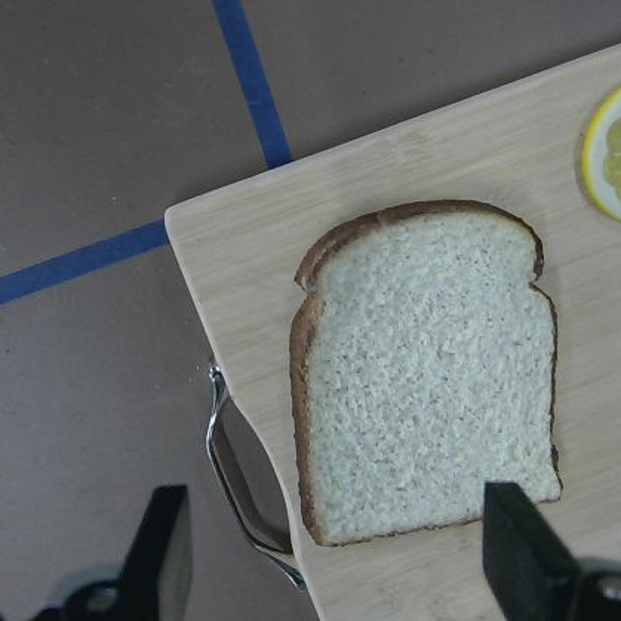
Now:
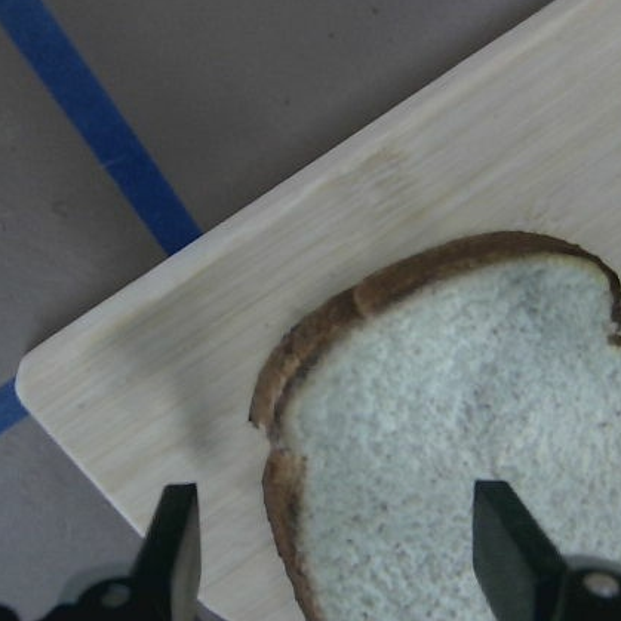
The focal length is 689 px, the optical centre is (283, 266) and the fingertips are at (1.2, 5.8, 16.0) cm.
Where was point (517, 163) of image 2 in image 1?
[496, 162]
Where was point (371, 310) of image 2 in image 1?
[385, 221]
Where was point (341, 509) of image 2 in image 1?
[338, 347]
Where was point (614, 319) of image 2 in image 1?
[535, 271]
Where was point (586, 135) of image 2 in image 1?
[543, 156]
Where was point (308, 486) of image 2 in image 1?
[322, 323]
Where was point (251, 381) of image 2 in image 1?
[302, 254]
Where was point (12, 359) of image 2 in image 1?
[161, 208]
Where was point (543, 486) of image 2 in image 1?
[469, 375]
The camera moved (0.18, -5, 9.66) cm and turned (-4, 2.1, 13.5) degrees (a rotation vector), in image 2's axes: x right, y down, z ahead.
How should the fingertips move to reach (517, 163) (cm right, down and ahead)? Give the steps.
Match in image 1: (496, 162)
Lens distortion: small
Without the rotation = (496, 162) rotated by (4, -2.1, -13.5) degrees = (436, 69)
Shift in y = 69 - 163 = -94 px
Pixels from centre = 69 - 266 = -197 px
Depth = (focal length * move down - pixels from centre * move ahead) / shift = (689 * (-5) - (-197) * 9.66) / (-94) = (-3445 - (-1903.02)) / (-94) = -1541.98 / (-94) = 16.4 cm
Right of the camera = (x - centre x) * depth / focal length = (517 - 283) * 16.4 / 689 = 5.6 cm
Down from the camera = (y - centre y) * depth / focal length = (163 - 266) * 16.4 / 689 = -2.5 cm
From the fingertips = (right, down, depth) - fingertips = (5.6, -2.5, 16.4) - (1.2, 5.8, 16.0) = (4.4, -8.3, 0.4) cm
Between the fingers? no
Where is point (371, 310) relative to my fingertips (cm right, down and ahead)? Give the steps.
Match in image 1: (385, 221)
Lens distortion: small
Without the rotation = (385, 221) rotated by (4, -2.1, -13.5) degrees = (341, 153)
Shift in y = 153 - 310 = -157 px
Pixels from centre = 153 - 266 = -113 px
Depth = (focal length * move down - pixels from centre * move ahead) / shift = (689 * (-5) - (-113) * 9.66) / (-157) = (-3445 - (-1091.58)) / (-157) = -2353.42 / (-157) = 15.0 cm
Right of the camera = (x - centre x) * depth / focal length = (371 - 283) * 15.0 / 689 = 1.9 cm
Down from the camera = (y - centre y) * depth / focal length = (310 - 266) * 15.0 / 689 = 1.0 cm
From the fingertips = (right, down, depth) - fingertips = (1.9, 1.0, 15.0) - (1.2, 5.8, 16.0) = (0.7, -4.8, -1.0) cm
Between the fingers? no
